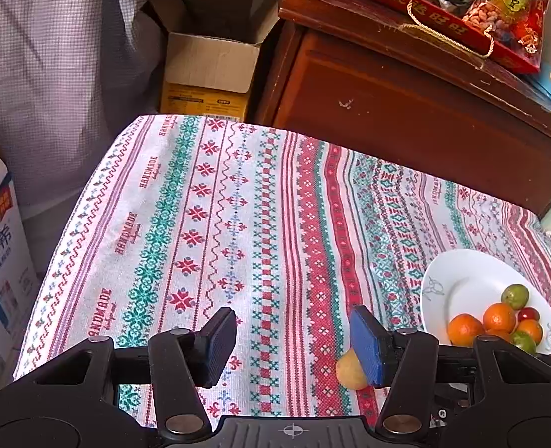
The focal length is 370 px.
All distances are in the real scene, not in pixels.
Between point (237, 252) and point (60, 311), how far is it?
13.7 centimetres.

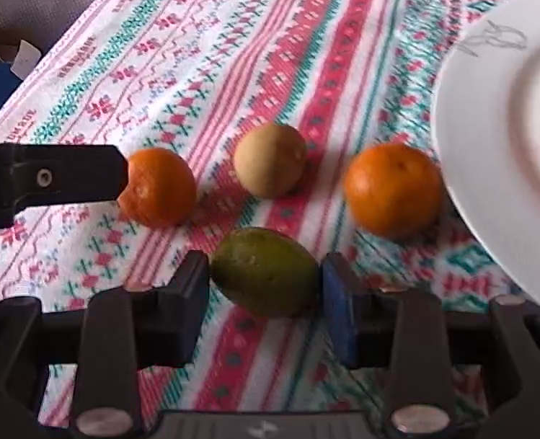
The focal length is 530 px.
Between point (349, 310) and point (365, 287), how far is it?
0.8 centimetres.

